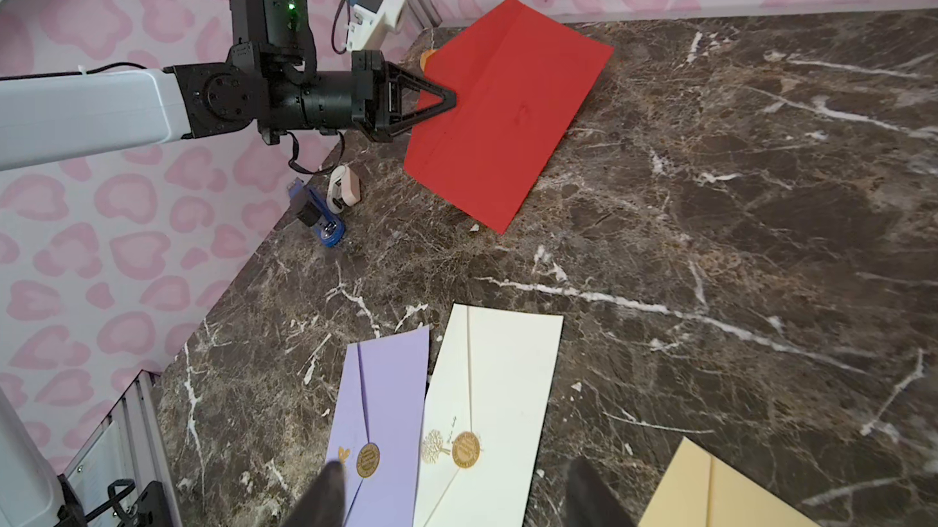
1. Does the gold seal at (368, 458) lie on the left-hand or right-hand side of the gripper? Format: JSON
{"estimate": "left"}
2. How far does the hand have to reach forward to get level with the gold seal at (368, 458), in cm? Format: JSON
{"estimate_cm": 20.0}
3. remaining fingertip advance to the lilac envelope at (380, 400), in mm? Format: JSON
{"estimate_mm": 240}
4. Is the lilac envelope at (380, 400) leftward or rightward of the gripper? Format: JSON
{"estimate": "left"}
